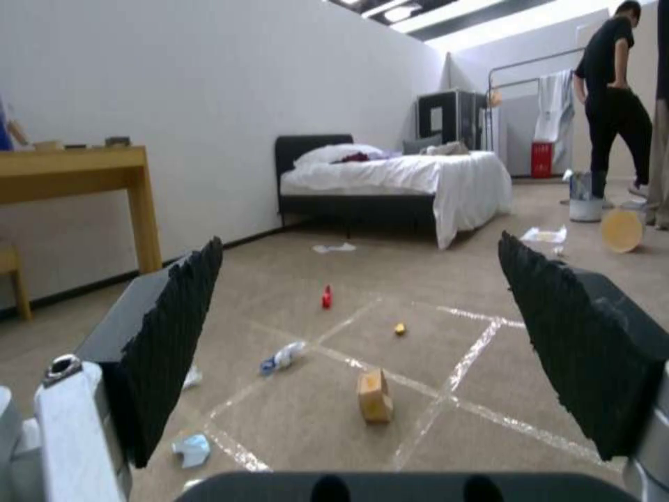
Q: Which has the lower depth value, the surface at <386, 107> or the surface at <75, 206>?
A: That's the surface at <75, 206>.
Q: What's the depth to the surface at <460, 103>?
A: Maybe 5.77 m.
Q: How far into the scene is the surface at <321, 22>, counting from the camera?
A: Estimated at 4.32 m.
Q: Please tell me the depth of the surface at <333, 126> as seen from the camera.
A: It's 4.55 m away.
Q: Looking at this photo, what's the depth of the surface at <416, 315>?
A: Roughly 1.66 m from the viewpoint.
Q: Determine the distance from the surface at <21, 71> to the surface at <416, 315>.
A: About 2.75 m, straight-line.
